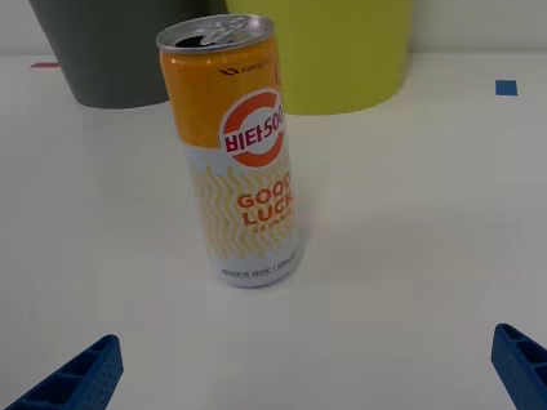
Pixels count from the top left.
The can less wide than 3 cm? Reply YES or NO. NO.
Say the depth of the can. Measure in cm. 20.8
How big is the can along its longest side? Measure in cm. 13.5
